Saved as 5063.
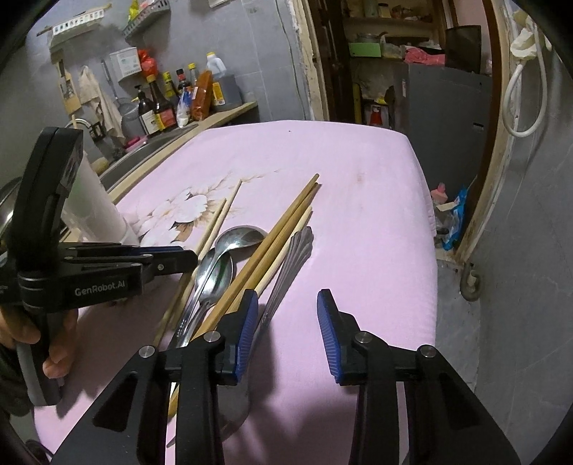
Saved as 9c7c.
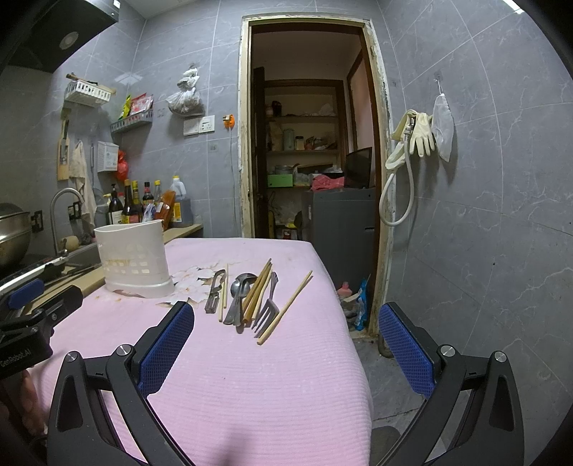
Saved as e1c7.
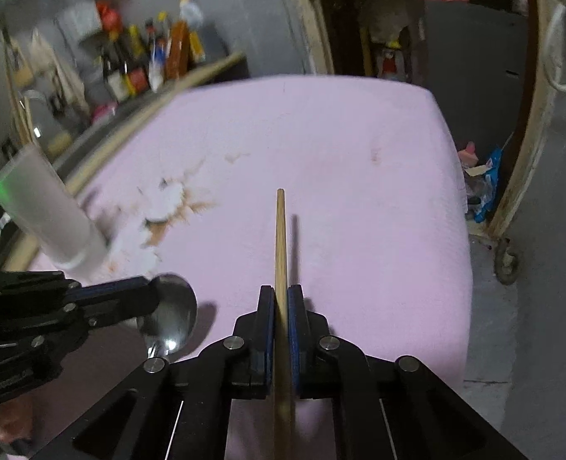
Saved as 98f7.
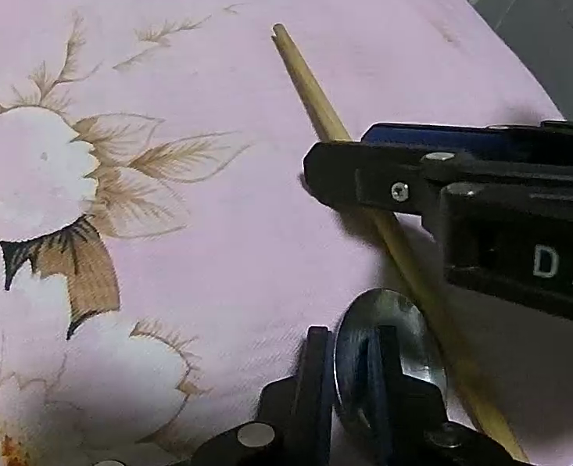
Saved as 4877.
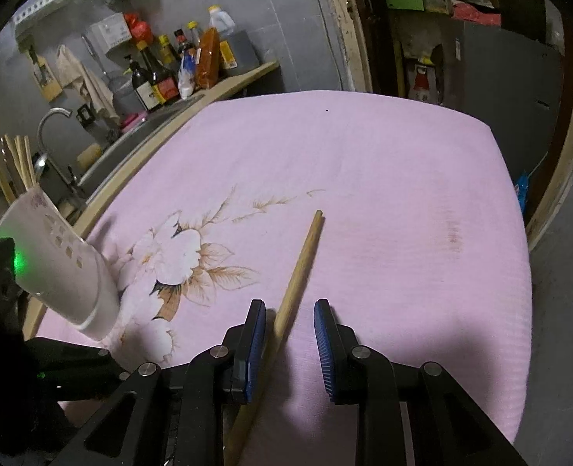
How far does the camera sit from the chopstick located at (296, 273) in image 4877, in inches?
5.2
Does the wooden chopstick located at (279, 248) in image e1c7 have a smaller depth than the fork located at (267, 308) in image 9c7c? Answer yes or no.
yes
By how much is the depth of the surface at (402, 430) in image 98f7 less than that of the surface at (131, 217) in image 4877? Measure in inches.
6.5
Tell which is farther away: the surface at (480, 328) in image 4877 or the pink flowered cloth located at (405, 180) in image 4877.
pink flowered cloth located at (405, 180) in image 4877
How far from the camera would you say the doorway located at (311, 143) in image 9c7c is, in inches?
85.0
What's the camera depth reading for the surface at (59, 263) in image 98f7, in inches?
4.6
